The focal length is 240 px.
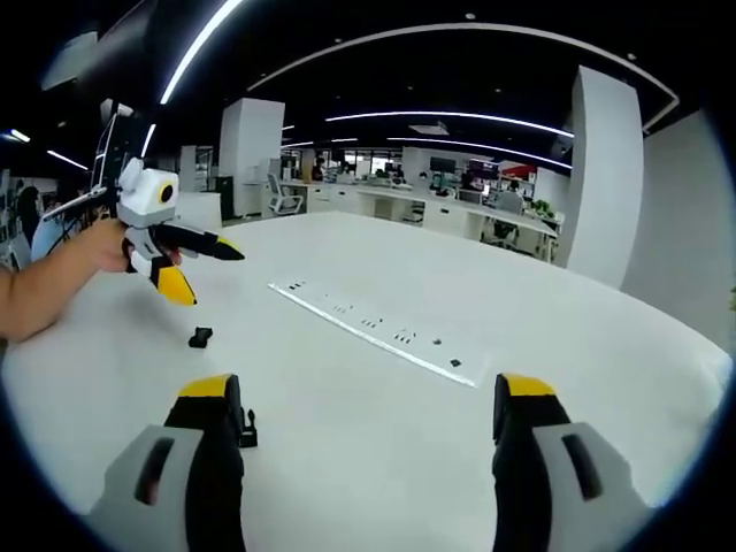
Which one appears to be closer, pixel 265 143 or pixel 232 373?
pixel 232 373

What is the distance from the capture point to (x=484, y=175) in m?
4.35

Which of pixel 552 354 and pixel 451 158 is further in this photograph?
pixel 451 158

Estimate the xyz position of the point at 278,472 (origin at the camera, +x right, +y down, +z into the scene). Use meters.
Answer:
(-0.053, 0.120, 0.103)

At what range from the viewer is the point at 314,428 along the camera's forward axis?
0.14 m

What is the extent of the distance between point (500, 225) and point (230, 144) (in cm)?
534.0

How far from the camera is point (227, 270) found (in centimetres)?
36.1

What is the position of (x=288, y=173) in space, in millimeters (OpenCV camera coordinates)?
(-1418, -1826, 3915)

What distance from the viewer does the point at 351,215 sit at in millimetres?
913

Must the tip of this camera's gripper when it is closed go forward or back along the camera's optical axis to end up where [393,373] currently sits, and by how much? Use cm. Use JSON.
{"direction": "forward", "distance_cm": 6.9}

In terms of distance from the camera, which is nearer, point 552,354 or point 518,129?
point 552,354

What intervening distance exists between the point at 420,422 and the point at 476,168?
17.529ft

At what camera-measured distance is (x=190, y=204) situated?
152.3 centimetres

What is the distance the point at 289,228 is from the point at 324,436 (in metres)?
0.61

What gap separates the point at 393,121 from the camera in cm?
468.9

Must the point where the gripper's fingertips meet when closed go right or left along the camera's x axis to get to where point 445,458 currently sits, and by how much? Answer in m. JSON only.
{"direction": "right", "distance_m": 0.041}

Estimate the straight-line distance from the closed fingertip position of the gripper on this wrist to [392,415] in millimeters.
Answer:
55

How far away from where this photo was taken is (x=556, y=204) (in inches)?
154.42

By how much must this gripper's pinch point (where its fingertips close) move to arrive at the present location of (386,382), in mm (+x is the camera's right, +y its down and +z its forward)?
(5, 34, 59)

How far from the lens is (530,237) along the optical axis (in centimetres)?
334.2

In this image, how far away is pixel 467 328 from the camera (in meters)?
0.27

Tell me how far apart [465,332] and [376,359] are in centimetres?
11.3

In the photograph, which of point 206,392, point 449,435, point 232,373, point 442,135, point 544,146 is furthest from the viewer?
point 442,135

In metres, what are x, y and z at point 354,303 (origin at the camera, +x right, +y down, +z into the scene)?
(-0.016, 0.036, 0.304)

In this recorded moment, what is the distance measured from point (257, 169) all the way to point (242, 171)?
1.069 feet

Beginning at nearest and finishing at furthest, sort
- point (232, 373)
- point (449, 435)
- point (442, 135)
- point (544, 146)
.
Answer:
point (449, 435) < point (232, 373) < point (544, 146) < point (442, 135)

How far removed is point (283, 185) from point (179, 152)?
3505 mm
